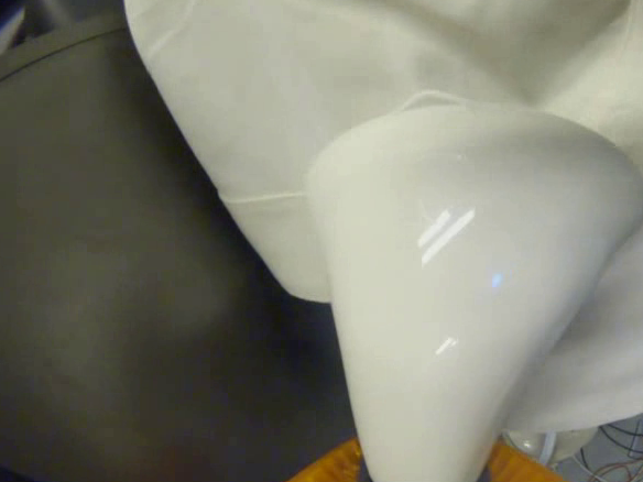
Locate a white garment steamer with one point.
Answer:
(465, 321)

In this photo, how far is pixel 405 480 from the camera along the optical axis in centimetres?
8.3

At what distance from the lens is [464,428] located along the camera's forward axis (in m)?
0.083

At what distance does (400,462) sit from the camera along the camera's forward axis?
8.7cm

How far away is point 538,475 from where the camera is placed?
0.244ft

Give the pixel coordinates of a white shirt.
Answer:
[378, 48]

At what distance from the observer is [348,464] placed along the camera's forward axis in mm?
104
